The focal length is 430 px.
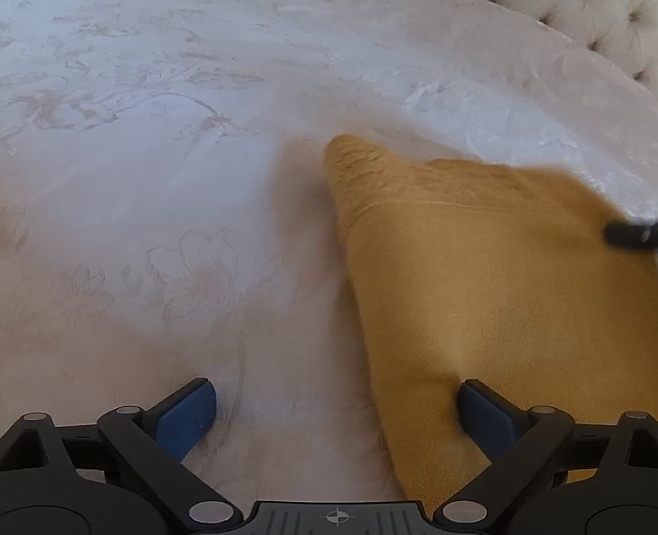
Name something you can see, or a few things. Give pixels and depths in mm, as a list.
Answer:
- bed [112, 180]: 207 mm

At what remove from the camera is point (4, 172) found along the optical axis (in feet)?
0.623

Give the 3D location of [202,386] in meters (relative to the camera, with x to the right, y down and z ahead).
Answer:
(-0.040, 0.037, 0.126)

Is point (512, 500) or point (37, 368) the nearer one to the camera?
point (512, 500)

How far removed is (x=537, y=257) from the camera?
0.192 m

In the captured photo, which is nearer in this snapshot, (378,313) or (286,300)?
(378,313)

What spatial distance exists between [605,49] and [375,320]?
1190 mm

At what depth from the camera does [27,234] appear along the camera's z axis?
0.547ft

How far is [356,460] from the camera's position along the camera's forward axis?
0.134 meters

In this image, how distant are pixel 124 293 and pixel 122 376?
3.9 centimetres

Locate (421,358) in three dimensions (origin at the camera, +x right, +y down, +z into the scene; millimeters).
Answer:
(31, 31, 140)

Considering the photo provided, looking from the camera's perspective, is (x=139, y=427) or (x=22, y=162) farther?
(x=22, y=162)

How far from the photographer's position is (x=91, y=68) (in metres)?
0.304

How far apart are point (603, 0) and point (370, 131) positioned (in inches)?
40.91

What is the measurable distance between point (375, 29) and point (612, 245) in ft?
1.917

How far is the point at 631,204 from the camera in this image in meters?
0.391

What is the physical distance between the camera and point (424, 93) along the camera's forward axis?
44.2 cm

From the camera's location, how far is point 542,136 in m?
0.455
